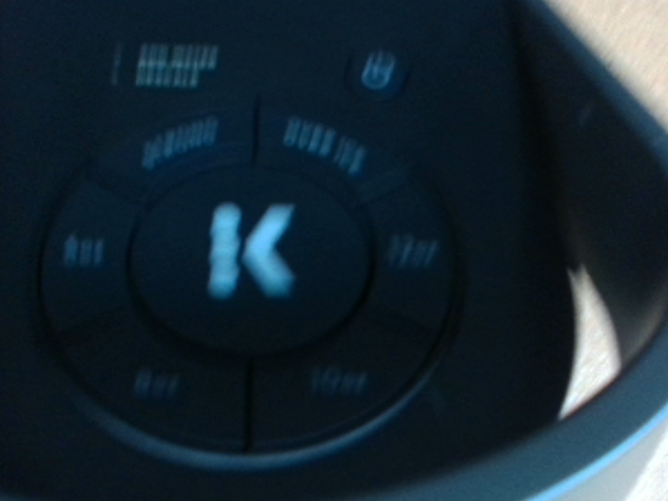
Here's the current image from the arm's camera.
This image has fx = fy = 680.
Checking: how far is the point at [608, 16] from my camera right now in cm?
The estimated depth of the point at [608, 16] from the camera is 50.4 cm.
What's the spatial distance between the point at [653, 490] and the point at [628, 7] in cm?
Straight-line distance, the point at [653, 490] to the point at [628, 7]: 33.8 cm.
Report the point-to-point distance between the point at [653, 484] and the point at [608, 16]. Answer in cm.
A straight line from the point at [653, 484] to the point at [608, 16] would be 32.5 cm long.
